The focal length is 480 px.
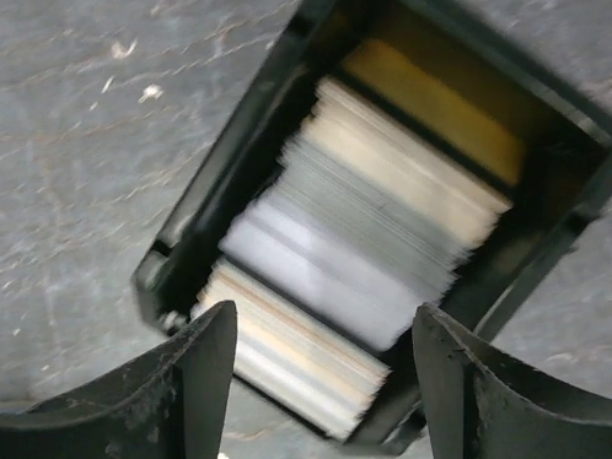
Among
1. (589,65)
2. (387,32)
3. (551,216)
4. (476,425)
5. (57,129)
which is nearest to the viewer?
(476,425)

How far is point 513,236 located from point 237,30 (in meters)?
0.16

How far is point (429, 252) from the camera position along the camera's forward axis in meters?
0.19

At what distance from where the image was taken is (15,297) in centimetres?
27.2

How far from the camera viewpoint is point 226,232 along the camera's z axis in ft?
0.66

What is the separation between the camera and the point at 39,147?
0.26 m

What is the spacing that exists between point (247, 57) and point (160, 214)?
0.298ft

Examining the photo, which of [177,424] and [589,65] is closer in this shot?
[177,424]

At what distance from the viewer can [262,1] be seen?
235 mm

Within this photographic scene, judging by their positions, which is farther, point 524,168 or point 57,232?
point 57,232

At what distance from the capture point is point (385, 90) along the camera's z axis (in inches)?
7.52

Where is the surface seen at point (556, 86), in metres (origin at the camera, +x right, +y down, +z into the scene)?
(0.081, -0.046, 0.153)

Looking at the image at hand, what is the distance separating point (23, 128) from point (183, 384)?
0.715 feet

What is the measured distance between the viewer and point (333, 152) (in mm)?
195

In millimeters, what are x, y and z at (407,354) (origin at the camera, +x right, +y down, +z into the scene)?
(43, 53, 198)

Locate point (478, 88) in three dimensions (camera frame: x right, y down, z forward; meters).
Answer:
(0.064, -0.052, 0.176)

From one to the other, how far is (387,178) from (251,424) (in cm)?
16.2

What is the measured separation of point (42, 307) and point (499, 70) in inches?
10.12

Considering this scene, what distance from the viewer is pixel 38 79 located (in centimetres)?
25.3

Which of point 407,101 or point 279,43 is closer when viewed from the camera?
point 279,43

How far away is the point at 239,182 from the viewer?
0.18 meters

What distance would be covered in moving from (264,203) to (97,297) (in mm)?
126

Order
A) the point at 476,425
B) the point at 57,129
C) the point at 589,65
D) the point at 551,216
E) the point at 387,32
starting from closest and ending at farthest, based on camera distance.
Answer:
the point at 476,425 < the point at 551,216 < the point at 387,32 < the point at 589,65 < the point at 57,129
